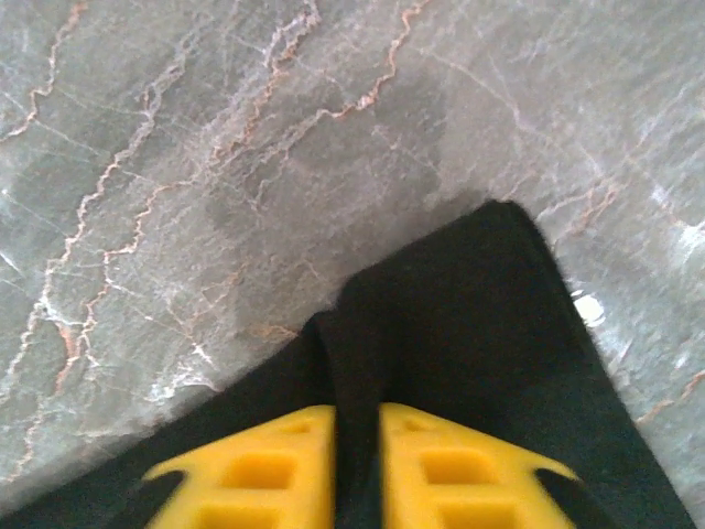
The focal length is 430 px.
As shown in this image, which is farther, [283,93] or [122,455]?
[122,455]

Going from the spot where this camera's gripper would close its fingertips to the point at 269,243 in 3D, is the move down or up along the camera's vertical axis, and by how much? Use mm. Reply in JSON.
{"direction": "up", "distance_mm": 39}

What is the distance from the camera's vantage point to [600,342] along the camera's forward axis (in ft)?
0.29

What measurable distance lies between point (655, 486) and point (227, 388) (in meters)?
0.10

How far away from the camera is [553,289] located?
8.4 cm

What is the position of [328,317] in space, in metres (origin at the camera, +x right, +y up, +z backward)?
(-0.006, -0.011, -0.087)

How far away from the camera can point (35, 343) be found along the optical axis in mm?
90

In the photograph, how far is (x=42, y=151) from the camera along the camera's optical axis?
79 mm

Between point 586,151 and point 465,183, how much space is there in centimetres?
2.3

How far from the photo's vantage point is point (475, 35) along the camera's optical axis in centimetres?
7.4

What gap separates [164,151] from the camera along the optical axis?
79 mm

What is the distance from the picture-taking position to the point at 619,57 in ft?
0.24

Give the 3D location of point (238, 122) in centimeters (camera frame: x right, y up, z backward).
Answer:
(-2.1, 2.5, -7.8)

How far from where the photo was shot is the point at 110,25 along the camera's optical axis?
0.07 meters

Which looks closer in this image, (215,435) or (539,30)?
(539,30)

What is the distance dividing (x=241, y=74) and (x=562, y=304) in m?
0.07

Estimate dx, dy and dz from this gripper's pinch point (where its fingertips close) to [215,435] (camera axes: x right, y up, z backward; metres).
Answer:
(-0.031, -0.003, 0.000)

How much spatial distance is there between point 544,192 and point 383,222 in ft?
0.10

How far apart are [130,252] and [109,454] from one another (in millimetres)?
49

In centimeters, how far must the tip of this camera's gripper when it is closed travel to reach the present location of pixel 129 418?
5.1

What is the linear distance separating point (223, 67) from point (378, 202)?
36mm

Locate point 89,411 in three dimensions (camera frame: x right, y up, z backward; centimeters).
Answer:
(-5.9, -3.3, -9.5)

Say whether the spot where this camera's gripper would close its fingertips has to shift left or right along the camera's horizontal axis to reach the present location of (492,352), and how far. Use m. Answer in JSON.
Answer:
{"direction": "right", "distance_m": 0.027}

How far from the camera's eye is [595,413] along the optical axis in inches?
3.52
